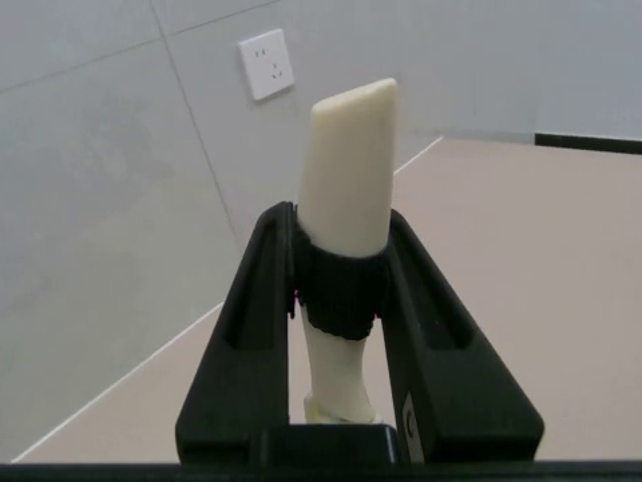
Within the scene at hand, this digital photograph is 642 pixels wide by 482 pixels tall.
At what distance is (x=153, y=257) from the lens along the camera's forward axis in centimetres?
61.1

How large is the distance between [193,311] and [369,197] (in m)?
0.638

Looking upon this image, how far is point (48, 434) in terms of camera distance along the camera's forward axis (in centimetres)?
54.8

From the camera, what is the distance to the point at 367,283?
0.098m

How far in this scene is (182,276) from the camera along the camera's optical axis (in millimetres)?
654

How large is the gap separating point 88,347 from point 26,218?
18.7 centimetres

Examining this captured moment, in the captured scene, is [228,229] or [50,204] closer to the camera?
[50,204]

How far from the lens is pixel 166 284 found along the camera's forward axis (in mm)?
636

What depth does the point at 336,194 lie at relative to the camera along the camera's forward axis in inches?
3.50

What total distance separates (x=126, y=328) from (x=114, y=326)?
0.74 inches

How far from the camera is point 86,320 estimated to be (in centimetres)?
55.4

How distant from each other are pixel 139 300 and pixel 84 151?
0.215 metres

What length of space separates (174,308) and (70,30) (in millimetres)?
386

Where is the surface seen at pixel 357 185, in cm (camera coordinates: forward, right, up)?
(8.8, 0.7, 1.1)

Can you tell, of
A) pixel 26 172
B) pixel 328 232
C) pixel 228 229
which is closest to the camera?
pixel 328 232

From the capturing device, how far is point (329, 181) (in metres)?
0.088

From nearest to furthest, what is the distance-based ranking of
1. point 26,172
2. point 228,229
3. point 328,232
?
point 328,232, point 26,172, point 228,229

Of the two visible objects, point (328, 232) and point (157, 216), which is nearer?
point (328, 232)

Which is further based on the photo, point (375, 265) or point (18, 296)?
point (18, 296)

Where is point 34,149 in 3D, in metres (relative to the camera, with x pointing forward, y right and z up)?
(0.476, -0.323, 0.103)

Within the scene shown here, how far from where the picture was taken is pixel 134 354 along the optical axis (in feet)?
2.015

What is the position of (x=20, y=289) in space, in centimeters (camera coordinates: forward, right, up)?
(49.0, -35.0, -5.7)

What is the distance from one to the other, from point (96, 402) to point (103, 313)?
0.125 m
